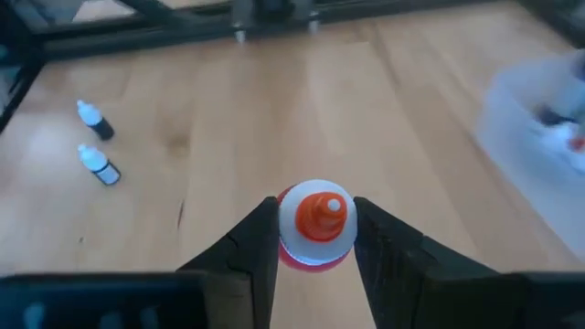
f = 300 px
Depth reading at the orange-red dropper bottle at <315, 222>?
0.095 meters
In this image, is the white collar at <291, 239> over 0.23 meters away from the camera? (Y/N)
N
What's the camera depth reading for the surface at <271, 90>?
0.363 meters
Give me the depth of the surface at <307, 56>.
0.401 meters
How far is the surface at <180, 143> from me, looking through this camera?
0.322 meters
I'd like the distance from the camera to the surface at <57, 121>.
0.362 meters
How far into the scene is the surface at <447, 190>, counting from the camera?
0.263 meters
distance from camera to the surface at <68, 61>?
0.442 meters
